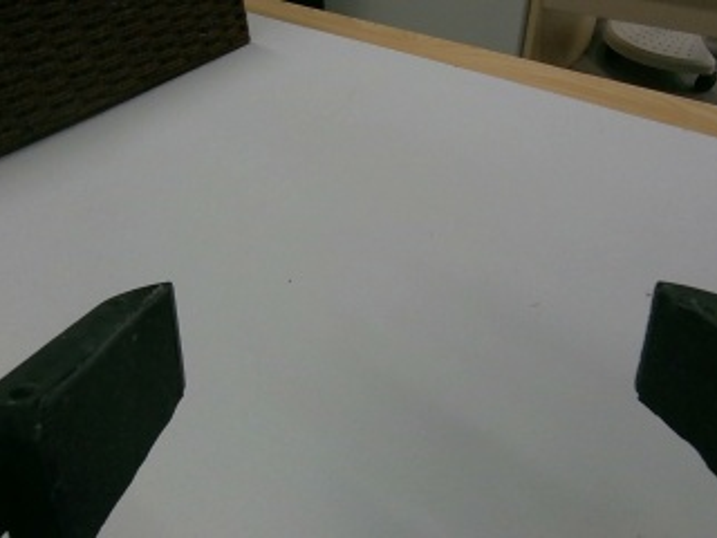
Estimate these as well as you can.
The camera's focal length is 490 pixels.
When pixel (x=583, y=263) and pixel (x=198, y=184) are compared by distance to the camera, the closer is pixel (x=583, y=263).
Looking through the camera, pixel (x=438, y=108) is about 39.9 centimetres away.
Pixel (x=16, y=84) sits 37.5 centimetres from the camera.
